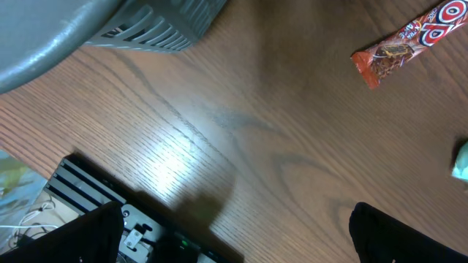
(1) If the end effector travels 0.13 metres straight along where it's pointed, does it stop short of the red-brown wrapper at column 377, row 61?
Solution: yes
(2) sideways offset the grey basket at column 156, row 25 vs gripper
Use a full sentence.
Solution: The horizontal offset in the image from the tool tip to the grey basket at column 156, row 25 is 0.047 metres to the left.
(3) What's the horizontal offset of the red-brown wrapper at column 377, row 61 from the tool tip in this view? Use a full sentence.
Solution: For the fingers to line up with the red-brown wrapper at column 377, row 61, the hand should shift 0.183 metres to the right.
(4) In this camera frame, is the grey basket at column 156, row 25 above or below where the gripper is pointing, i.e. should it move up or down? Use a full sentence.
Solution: In image space, the end effector points at the grey basket at column 156, row 25 after moving up.
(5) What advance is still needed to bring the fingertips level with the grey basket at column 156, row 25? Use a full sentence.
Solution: Projected onto the approach axis, the distance from the fingertips to the grey basket at column 156, row 25 comes to 0.086 metres.
